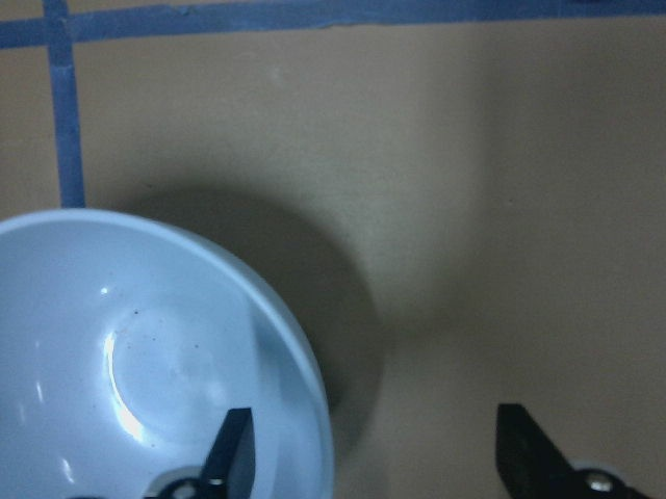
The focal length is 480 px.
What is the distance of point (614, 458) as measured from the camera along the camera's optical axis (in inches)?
6.83

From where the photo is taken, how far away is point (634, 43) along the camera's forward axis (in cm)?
15.0

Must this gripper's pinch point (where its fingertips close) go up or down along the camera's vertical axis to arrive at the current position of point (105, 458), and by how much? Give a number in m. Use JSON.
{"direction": "down", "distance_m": 0.019}

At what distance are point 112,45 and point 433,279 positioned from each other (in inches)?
5.52

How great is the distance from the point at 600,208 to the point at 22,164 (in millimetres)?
208

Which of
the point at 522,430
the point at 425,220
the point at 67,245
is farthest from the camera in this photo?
the point at 425,220

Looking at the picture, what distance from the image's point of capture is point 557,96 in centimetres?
15.5

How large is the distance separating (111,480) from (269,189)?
12.1cm

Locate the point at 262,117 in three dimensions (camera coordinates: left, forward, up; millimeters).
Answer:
(26, 168, 46)

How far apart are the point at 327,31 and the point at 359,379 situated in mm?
124

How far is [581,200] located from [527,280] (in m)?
0.032

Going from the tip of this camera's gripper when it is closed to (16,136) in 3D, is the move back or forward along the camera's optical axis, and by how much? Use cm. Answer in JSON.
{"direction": "forward", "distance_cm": 1.9}

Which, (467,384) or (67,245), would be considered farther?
(467,384)

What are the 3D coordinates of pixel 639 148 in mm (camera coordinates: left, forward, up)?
(-98, 155, 33)

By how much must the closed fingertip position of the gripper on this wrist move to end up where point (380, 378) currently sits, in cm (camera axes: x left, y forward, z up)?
(-0.4, 1.8, 1.0)

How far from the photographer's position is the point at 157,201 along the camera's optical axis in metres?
0.177

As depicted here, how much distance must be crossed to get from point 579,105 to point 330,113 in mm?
81

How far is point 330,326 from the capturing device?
0.178 metres

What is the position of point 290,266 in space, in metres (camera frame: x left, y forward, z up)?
(0.017, 0.176, -0.007)

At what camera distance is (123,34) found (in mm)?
168

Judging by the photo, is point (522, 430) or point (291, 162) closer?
point (522, 430)

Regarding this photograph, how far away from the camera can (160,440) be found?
0.593 ft

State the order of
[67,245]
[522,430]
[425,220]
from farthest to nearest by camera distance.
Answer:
[425,220]
[67,245]
[522,430]

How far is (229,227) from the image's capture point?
6.93 inches

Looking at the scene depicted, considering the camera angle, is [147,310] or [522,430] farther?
[147,310]

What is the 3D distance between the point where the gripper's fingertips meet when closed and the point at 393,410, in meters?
0.022

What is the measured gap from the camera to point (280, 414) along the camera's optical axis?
16.5 centimetres
